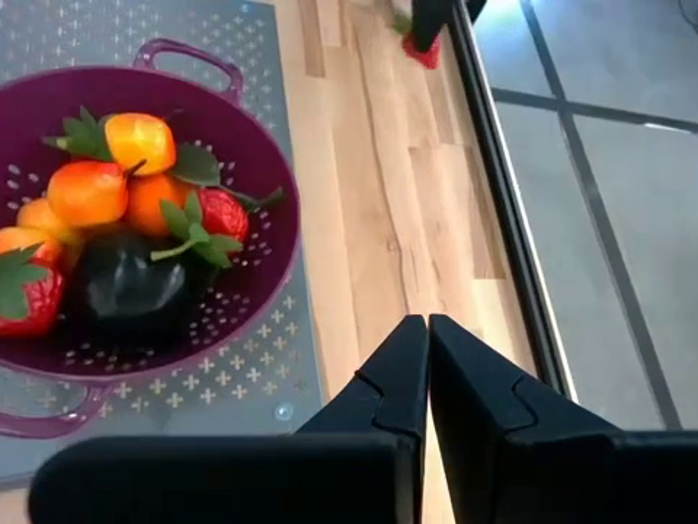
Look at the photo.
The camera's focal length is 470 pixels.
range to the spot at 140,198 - 225 millimeters
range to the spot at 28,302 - 186 millimeters
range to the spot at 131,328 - 205 millimeters
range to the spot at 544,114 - 2008 millimeters
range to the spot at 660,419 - 1527 millimeters
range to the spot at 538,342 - 466 millimeters
